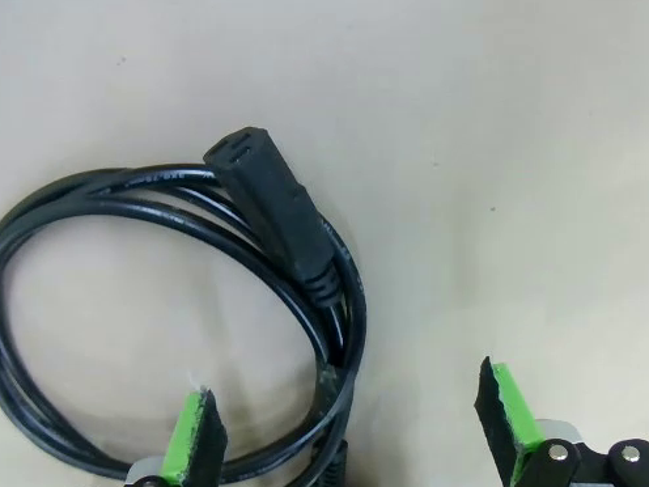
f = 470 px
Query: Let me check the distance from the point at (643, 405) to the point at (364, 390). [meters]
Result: around 0.141 m
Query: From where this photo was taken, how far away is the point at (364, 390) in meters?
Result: around 0.178 m
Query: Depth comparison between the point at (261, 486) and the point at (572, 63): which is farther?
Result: the point at (261, 486)
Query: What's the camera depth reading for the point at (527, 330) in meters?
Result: around 0.171 m
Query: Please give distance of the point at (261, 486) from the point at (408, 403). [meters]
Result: around 0.079 m
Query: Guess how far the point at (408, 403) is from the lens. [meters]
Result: around 0.180 m
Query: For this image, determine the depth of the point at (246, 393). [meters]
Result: around 0.179 m
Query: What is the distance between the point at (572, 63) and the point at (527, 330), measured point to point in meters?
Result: around 0.102 m
